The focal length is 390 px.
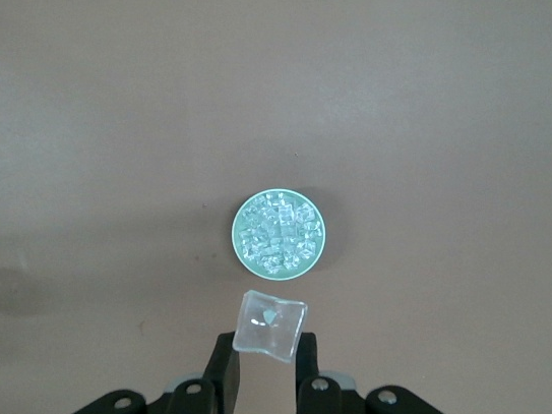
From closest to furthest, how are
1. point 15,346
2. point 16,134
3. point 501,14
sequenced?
point 501,14 → point 16,134 → point 15,346

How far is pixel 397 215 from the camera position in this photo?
605mm

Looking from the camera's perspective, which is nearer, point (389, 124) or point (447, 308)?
point (389, 124)

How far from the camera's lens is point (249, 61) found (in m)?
0.58

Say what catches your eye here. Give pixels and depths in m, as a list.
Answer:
- ice cube (270, 323): 0.166 m
- green bowl (237, 232): 0.575 m

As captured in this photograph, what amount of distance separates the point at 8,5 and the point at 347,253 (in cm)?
62.2

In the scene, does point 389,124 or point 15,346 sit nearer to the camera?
point 389,124

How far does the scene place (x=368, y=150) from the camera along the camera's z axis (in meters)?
0.59

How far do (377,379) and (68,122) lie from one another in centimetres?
64.4

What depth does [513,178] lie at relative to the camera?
58.8 cm

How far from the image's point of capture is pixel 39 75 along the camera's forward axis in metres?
0.60

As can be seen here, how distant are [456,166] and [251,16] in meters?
0.38

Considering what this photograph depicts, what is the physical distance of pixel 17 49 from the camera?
596 mm

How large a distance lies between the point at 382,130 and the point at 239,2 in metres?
0.28

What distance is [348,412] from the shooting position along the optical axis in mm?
109

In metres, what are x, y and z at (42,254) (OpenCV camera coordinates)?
(-0.377, 0.077, 0.645)

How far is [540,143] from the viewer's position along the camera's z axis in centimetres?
57.8

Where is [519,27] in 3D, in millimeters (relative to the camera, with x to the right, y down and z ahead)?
(355, -260, 555)
